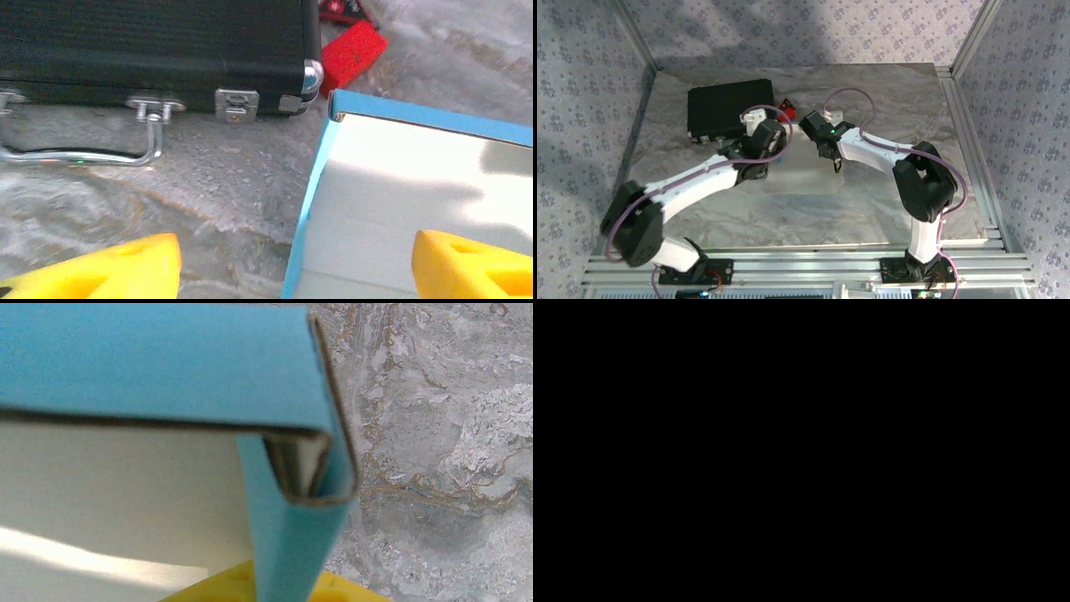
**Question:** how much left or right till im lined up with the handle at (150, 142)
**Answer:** left: 9.1 cm

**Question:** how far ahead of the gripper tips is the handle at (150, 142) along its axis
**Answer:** about 12.4 cm

